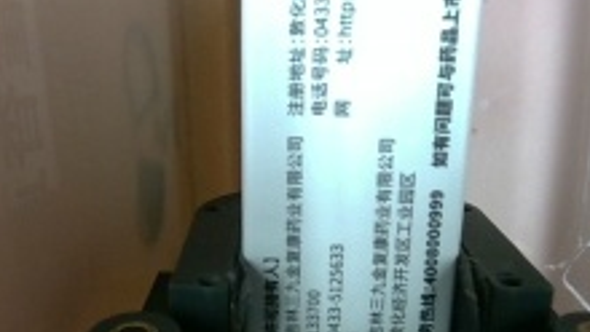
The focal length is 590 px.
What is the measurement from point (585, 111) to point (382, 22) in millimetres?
120

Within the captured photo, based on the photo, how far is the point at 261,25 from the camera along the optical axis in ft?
0.211

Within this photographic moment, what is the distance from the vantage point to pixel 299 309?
7.2 cm

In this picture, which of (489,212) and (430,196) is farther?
(489,212)

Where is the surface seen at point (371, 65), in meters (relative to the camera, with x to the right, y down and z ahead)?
(0.008, -0.011, 0.065)

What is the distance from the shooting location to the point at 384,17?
0.064m

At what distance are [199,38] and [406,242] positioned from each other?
0.111m

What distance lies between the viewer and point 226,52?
0.164 meters

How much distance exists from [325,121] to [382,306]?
24mm

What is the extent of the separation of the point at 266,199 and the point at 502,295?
29mm

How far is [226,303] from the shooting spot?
68mm

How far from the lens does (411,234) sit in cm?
6.9

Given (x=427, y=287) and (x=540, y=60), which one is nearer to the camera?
(x=427, y=287)

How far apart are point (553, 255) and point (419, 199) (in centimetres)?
12.0

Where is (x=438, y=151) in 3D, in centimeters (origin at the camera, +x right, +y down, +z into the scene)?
(1.6, -0.2, 6.7)

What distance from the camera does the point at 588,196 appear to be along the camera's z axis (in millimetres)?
165

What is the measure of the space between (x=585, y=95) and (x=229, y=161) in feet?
0.328

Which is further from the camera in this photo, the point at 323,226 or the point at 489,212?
the point at 489,212

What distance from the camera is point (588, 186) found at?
16.5cm

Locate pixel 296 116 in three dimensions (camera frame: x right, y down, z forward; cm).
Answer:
(0.0, -0.6, 6.6)

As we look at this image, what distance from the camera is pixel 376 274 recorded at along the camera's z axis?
70mm
